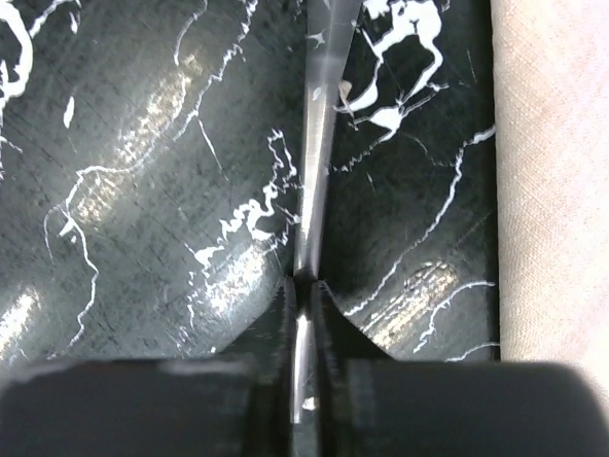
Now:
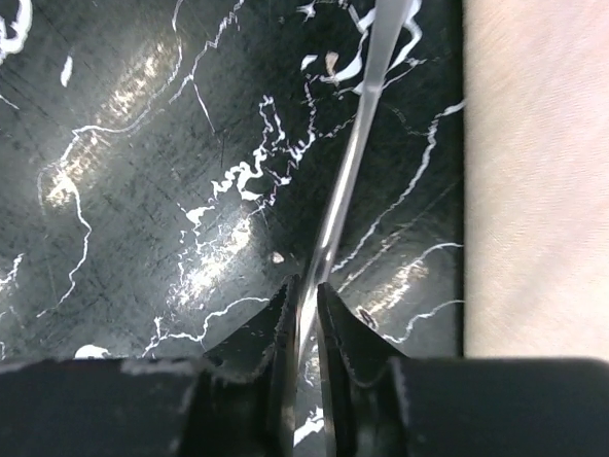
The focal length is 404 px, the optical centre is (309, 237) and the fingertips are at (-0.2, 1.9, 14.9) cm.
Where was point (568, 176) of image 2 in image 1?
out of view
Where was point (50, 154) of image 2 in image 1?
[55, 196]
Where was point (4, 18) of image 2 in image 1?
[6, 61]
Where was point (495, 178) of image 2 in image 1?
[532, 214]
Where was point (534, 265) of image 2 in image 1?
[580, 308]
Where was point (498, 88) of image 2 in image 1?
[533, 114]
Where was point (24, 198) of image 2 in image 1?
[30, 241]
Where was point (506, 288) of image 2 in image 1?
[547, 333]
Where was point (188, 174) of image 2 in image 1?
[196, 213]
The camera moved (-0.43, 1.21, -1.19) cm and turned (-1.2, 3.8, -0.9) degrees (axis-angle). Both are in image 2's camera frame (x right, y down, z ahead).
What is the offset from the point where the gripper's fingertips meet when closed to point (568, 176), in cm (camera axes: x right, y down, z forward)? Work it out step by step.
In image 1: out of view, so can't triangulate
Depth by eye: about 15.1 cm
Right of the camera = (x - centre x) * depth / focal length = (568 - 309) * 15.1 / 404 = 9.7 cm
Down from the camera = (y - centre y) * depth / focal length = (176 - 237) * 15.1 / 404 = -2.3 cm
Offset = (right, down, depth) - fingertips = (9.7, -2.3, 15.1) - (-0.2, 1.9, 14.9) = (9.9, -4.2, 0.2) cm
Between the fingers? no
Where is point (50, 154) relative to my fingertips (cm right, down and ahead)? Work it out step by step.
In image 1: (55, 196)
Lens distortion: small
Corrected for the turn = (55, 196) rotated by (1.2, -3.8, 0.9) degrees = (16, 181)
Shift in x = 16 - 50 = -34 px
Pixels from centre = 16 - 309 = -293 px
Depth = (focal length * move right - pixels from centre * move ahead) / shift = (404 * (-0.43) - (-293) * (-1.19)) / (-34) = (-173.72 - 348.67) / (-34) = -522.39 / (-34) = 15.4 cm
Right of the camera = (x - centre x) * depth / focal length = (50 - 309) * 15.4 / 404 = -9.9 cm
Down from the camera = (y - centre y) * depth / focal length = (154 - 237) * 15.4 / 404 = -3.2 cm
Offset = (right, down, depth) - fingertips = (-9.9, -3.2, 15.4) - (-0.2, 1.9, 14.9) = (-9.7, -5.1, 0.5) cm
Between the fingers? no
